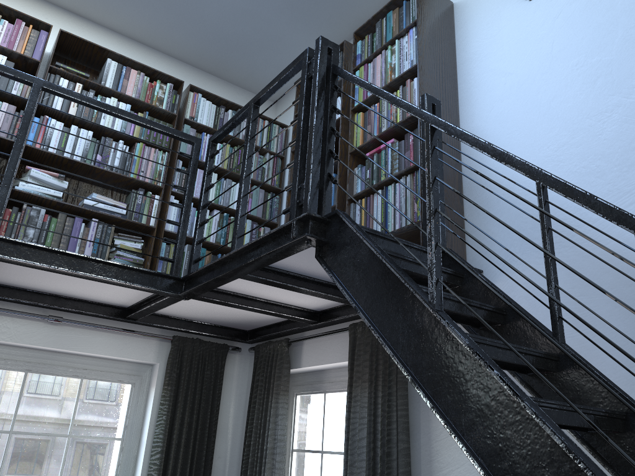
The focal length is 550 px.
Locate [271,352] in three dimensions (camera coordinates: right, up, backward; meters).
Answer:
(-0.30, -0.88, -3.54)

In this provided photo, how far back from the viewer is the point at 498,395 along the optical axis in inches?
48.6

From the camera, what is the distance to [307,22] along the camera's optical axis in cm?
390

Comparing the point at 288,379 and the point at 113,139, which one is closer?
the point at 288,379

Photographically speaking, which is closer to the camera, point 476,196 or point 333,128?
point 333,128

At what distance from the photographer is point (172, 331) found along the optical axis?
12.1ft

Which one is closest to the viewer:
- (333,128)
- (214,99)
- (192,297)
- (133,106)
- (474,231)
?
(333,128)

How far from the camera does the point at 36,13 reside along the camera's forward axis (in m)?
3.79

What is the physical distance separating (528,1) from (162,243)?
2519 mm

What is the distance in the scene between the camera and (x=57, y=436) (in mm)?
3237

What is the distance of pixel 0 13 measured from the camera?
344 cm

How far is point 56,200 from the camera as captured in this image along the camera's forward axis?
322cm

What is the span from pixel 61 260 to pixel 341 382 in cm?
168

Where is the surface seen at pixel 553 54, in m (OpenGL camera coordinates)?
(1.06, 0.72, -2.46)

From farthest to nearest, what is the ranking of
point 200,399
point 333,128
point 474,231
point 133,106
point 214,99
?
point 214,99, point 133,106, point 200,399, point 474,231, point 333,128

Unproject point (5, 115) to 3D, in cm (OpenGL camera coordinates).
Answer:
(-183, 59, -322)

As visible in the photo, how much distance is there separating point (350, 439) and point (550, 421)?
170 centimetres

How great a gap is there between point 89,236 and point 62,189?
0.34 metres

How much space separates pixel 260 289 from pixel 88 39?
2388 mm

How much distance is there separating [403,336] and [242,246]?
993 mm

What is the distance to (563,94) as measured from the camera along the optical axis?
2351 millimetres

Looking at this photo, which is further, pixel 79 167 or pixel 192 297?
pixel 79 167

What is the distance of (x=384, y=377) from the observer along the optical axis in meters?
2.61
